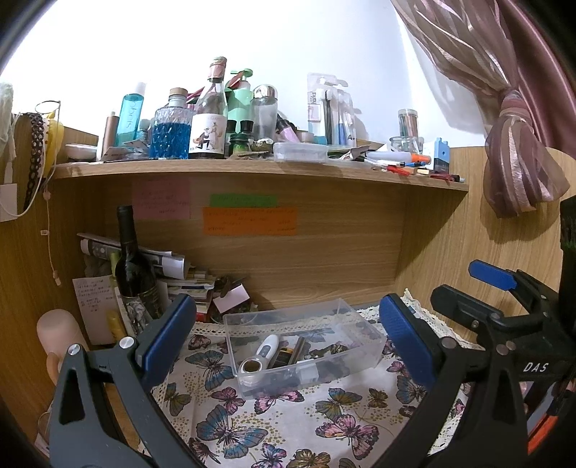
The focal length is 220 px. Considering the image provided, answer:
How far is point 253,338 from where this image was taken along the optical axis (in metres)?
0.418

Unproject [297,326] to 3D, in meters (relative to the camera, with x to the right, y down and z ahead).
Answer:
(0.022, 0.211, 0.466)

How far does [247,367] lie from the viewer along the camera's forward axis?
306 mm

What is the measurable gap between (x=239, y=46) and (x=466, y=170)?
593mm

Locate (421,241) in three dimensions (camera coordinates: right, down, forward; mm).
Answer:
(342, 22, 495)

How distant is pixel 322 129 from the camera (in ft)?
1.401

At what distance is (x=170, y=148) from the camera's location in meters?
0.249

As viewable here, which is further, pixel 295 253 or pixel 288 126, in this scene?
pixel 295 253

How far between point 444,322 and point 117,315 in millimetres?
679

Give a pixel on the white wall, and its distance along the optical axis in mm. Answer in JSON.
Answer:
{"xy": [288, 43], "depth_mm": 410}

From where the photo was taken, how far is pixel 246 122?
31.4 cm

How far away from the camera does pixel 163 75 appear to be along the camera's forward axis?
362 mm

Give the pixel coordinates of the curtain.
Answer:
(518,144)

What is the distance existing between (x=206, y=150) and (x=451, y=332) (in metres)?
0.587

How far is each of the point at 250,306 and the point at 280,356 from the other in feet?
0.463

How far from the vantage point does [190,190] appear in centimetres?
43.5

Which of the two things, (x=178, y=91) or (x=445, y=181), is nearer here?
(x=178, y=91)

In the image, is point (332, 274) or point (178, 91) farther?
point (332, 274)

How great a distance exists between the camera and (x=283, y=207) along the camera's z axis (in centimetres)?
48.9
